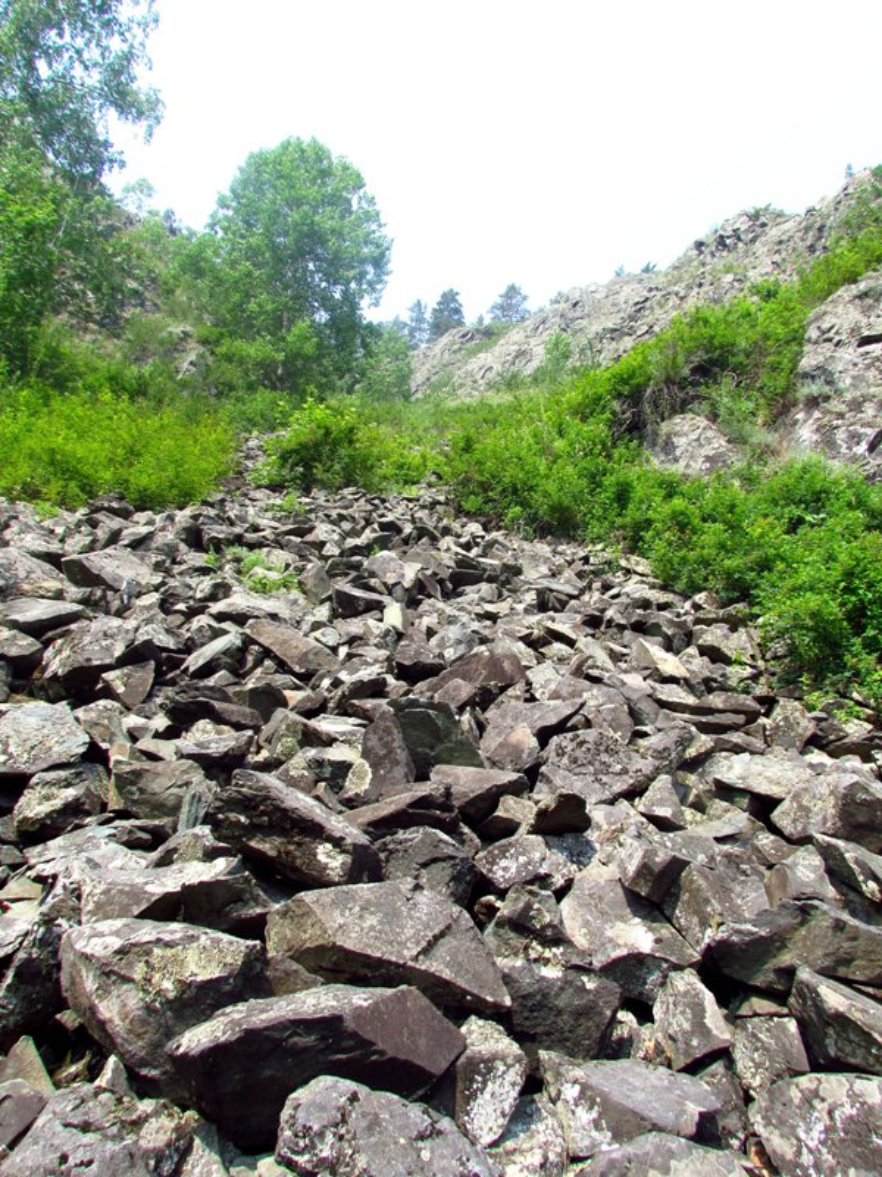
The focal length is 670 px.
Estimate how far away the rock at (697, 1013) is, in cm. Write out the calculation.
Endpoints: (669, 973), (714, 1055)
Physical span: about 27.9 cm
Span in pixels = sqrt((714 - 669)^2 + (1055 - 973)^2) = 94 px
Distance = focal length * physical span / span in pixels = 670 * 27.9 / 94 = 198.9 cm
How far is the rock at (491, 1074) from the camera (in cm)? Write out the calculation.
Endpoints: (499, 1025), (478, 1145)
Physical span: about 30.5 cm
Span in pixels = sqrt((499 - 478)^2 + (1145 - 1025)^2) = 122 px
Distance = focal length * physical span / span in pixels = 670 * 30.5 / 122 = 167.5 cm
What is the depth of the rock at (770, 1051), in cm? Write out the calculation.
Endpoints: (753, 1016), (753, 1096)
Physical span: about 23.2 cm
Span in pixels = 1096 - 1016 = 80 px
Distance = focal length * physical span / span in pixels = 670 * 23.2 / 80 = 194.3 cm
